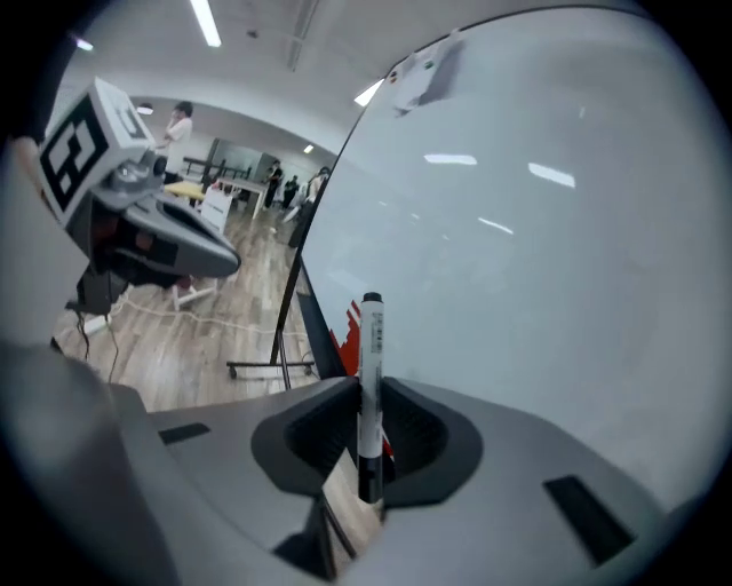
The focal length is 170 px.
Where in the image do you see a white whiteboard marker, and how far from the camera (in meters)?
(370,377), 0.110 meters

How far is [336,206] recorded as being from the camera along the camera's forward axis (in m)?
0.449

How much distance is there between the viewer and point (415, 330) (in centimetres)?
19.2

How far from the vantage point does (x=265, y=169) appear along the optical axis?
12.882 feet

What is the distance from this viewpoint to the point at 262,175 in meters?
3.989

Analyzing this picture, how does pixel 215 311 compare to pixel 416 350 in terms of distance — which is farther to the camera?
pixel 215 311

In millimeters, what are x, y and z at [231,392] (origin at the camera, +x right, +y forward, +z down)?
(-792, 759, 569)

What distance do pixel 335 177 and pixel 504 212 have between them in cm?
55.6

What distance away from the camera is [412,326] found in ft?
0.643

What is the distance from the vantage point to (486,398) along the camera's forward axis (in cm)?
11.8

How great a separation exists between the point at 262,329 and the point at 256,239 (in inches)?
91.65

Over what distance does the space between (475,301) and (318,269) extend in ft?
1.380

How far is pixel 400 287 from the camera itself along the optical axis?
0.219 meters

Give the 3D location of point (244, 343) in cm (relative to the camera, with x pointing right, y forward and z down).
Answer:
(-90.9, 107.3, 36.8)

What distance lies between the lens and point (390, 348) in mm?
218

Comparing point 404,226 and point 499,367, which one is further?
point 404,226

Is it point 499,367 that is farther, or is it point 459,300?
point 459,300

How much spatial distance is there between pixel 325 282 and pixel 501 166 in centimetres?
39.8
